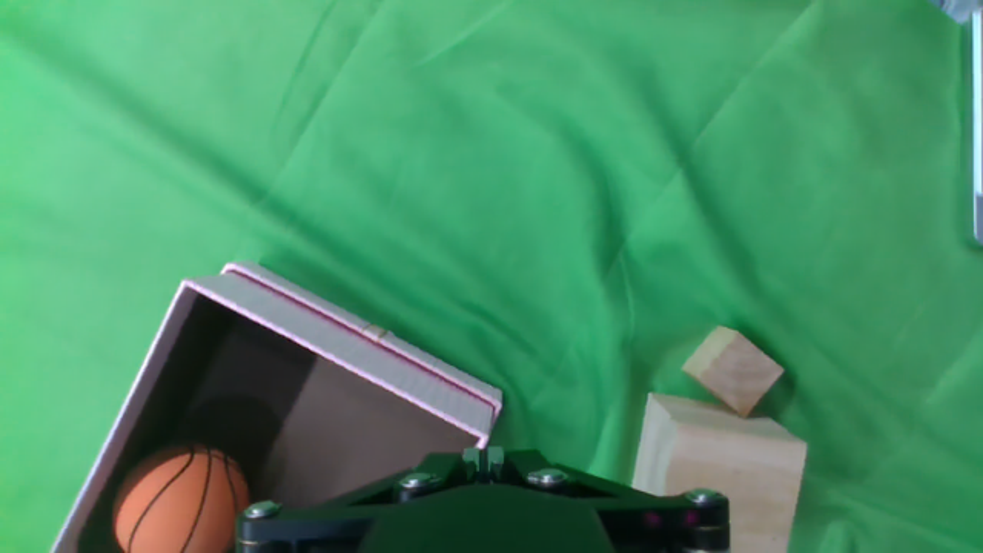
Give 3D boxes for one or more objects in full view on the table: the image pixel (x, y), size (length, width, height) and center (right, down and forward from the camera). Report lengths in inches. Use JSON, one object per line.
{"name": "wooden block", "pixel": [727, 364], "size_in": [1.4, 1.2, 1.1], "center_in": [4.8, 1.8, 14.1]}

